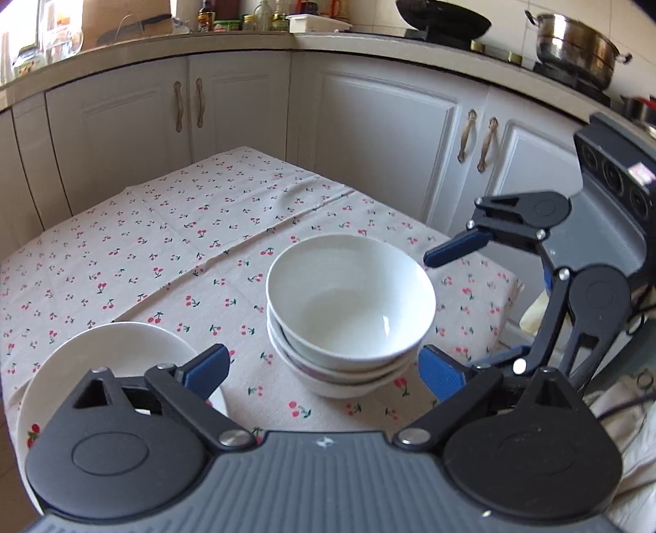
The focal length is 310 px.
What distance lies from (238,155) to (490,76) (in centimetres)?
55.3

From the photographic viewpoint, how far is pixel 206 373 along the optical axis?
11.5 centimetres

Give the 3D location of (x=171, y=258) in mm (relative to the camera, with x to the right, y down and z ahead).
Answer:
(-179, -19, 325)

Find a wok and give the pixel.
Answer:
[443,18]

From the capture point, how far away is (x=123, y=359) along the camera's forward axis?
0.660 ft

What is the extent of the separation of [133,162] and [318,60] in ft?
1.958

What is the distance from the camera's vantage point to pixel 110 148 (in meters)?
0.542

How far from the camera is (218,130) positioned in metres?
0.763

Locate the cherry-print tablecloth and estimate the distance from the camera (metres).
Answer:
(163, 245), 0.340 metres

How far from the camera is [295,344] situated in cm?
16.3

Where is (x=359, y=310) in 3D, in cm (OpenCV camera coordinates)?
(2.6, 2.7, 22.8)

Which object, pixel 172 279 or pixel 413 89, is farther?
pixel 413 89

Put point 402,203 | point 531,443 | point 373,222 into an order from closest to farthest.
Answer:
point 531,443 → point 373,222 → point 402,203

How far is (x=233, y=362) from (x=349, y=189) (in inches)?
13.43

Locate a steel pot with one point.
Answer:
(574,44)

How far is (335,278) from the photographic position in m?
0.234

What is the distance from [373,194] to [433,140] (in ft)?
0.864

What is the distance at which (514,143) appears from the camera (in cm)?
53.8

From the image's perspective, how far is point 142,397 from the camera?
0.084m

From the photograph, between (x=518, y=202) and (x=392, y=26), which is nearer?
(x=518, y=202)
